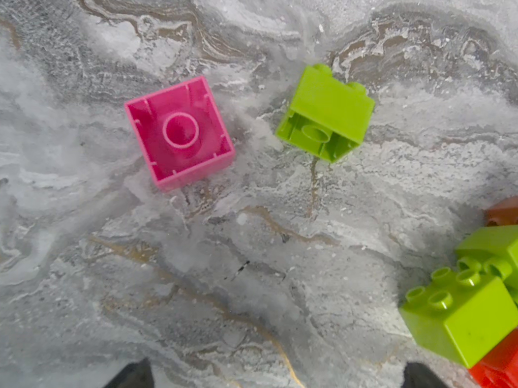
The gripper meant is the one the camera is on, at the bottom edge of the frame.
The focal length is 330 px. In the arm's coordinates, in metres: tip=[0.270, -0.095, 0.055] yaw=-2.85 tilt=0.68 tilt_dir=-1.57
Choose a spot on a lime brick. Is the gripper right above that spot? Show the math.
Lime brick: pixel (508, 253)
Spot straight below the gripper: (252, 344)
Offset right in the image ≈ 0.100 m
Offset up in the image ≈ 0.036 m
Image right, in the arm's axes = (cos(yaw), sin(yaw)) = (cos(-2.85), sin(-2.85)) = (-0.958, -0.287)
Image up, in the arm's axes = (-sin(yaw), cos(yaw)) = (0.287, -0.958)
Move = offset right × image right + offset up × image up = 0.100 × (-0.958, -0.287) + 0.036 × (0.287, -0.958) = (-0.085, -0.063) m
Goal = tip + move = (0.270, -0.095) + (-0.085, -0.063) = (0.185, -0.158) m
Distance to move = √((-0.085)² + (-0.063)²) = 0.106 m
Lined up (within 0.02 m)? 0.106 ≥ 0.02, so no
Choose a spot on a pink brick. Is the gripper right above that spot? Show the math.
Pink brick: pixel (174, 117)
Spot straight below the gripper: (252, 344)
Offset right in the image ≈ -0.035 m
Offset up in the image ≈ 0.082 m
Image right, in the arm's axes = (cos(yaw), sin(yaw)) = (cos(-2.85), sin(-2.85)) = (-0.958, -0.287)
Image up, in the arm's axes = (-sin(yaw), cos(yaw)) = (0.287, -0.958)
Move = offset right × image right + offset up × image up = -0.035 × (-0.958, -0.287) + 0.082 × (0.287, -0.958) = (0.057, -0.069) m
Goal = tip + move = (0.270, -0.095) + (0.057, -0.069) = (0.327, -0.164) m
Distance to move = √(0.057² + (-0.069)²) = 0.089 m
Lined up (within 0.02 m)? 0.089 ≥ 0.02, so no
